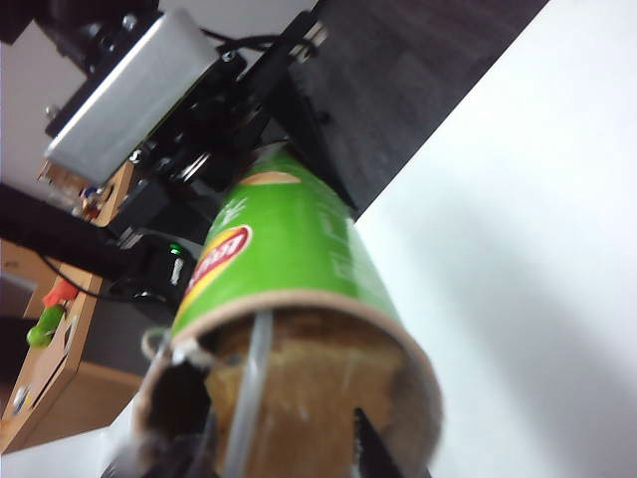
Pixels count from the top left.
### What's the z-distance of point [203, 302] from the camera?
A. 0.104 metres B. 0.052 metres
A.

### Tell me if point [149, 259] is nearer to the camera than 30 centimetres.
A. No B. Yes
A.

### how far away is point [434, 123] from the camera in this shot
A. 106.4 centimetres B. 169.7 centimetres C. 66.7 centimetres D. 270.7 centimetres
B.

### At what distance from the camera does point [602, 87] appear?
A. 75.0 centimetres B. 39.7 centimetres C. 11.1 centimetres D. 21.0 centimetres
B.

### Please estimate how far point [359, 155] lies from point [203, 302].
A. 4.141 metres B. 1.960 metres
B.

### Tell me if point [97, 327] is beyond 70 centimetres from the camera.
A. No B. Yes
B.

